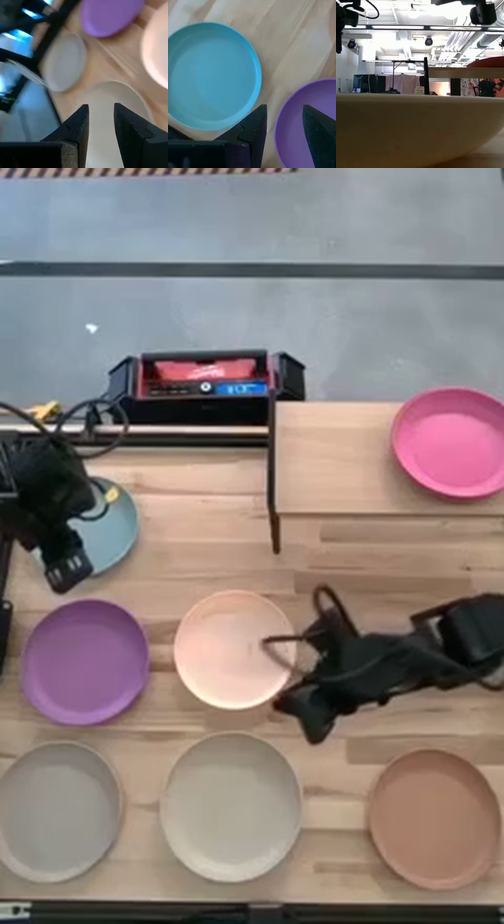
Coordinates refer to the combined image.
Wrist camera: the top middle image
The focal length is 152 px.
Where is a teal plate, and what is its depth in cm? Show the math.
Location: (207, 74)
Edges: (207, 22), (207, 130)
Size in the image = 130 - 22 = 108 px
Physical size ≈ 18.8 cm
Distance from the camera = focal length × physical size / size in the image = 152 × 18.8 / 108 = 26.5 cm
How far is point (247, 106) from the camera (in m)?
0.27
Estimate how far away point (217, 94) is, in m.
0.28
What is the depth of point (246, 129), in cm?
6.8
